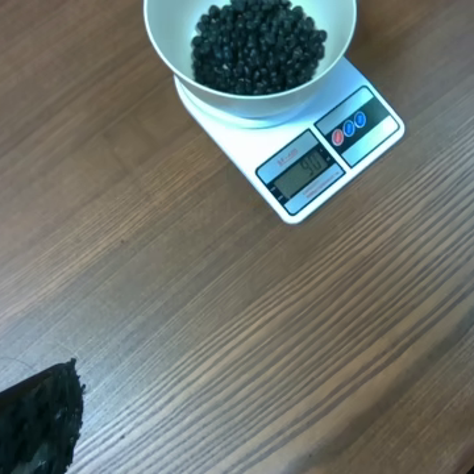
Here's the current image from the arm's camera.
Measured sideways from the fingers, the position of the display at (310,165) is 1.8 cm right.
Ignoring sideways offset, the display at (310,165) is ahead of the fingertips along the gripper's pointing direction by 31.4 cm.
